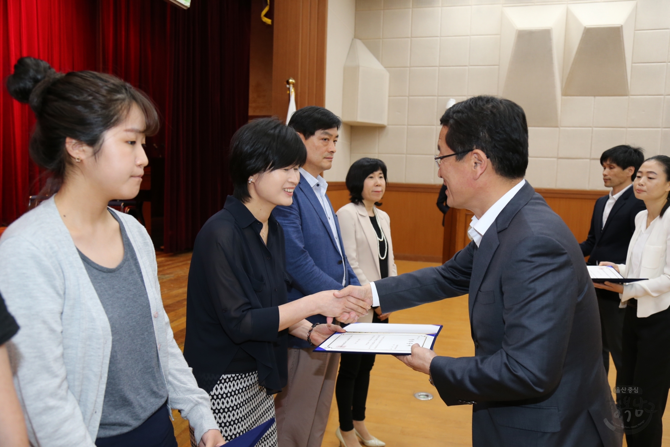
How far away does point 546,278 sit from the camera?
119 cm

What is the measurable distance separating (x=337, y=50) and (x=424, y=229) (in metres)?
3.10

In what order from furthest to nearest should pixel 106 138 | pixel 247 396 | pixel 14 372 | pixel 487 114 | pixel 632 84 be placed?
pixel 632 84, pixel 247 396, pixel 487 114, pixel 106 138, pixel 14 372

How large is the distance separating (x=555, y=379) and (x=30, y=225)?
1240 millimetres

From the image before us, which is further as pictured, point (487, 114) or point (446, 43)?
point (446, 43)

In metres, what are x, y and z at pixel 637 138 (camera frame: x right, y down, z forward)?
(4.29, -1.20, 6.91)

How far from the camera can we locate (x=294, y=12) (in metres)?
5.77

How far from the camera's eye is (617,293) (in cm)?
318

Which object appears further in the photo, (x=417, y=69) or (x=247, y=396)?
(x=417, y=69)

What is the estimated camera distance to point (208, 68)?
319 inches

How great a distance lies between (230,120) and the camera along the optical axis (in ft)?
28.3

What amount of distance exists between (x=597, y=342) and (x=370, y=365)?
1689 millimetres

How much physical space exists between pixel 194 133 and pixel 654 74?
6.92m

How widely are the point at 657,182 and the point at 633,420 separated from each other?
129cm

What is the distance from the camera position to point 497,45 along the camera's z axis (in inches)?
289

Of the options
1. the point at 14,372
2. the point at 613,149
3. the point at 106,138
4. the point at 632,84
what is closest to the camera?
the point at 14,372

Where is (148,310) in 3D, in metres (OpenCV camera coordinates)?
(-0.46, 0.21, 1.20)

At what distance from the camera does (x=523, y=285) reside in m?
1.20

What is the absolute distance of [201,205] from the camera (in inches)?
335

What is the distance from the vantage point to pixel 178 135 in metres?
7.68

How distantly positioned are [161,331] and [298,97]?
494 cm

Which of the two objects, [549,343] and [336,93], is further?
[336,93]

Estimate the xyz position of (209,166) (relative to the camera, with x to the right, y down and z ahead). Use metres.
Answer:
(-2.19, -0.98, 8.48)
